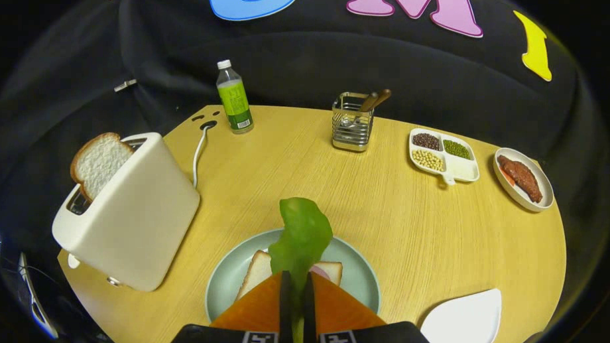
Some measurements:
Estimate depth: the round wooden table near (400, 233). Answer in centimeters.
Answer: 28.1
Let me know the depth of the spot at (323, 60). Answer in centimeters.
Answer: 52.0
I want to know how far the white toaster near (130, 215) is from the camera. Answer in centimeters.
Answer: 18.9
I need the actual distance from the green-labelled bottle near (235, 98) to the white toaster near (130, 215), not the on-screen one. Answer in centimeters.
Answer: 37.5
